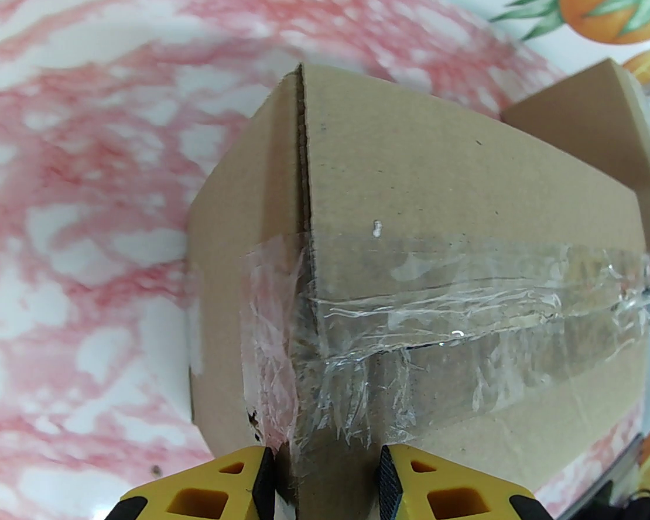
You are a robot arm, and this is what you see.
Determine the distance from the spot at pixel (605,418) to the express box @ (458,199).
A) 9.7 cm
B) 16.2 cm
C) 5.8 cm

B) 16.2 cm

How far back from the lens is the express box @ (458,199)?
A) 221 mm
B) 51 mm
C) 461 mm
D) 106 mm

D) 106 mm

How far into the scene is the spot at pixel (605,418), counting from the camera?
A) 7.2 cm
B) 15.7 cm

B) 15.7 cm

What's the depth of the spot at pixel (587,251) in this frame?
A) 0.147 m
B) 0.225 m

A) 0.147 m

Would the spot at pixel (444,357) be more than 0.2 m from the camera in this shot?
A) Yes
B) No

B) No

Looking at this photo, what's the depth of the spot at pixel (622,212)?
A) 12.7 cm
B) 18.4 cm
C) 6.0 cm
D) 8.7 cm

B) 18.4 cm

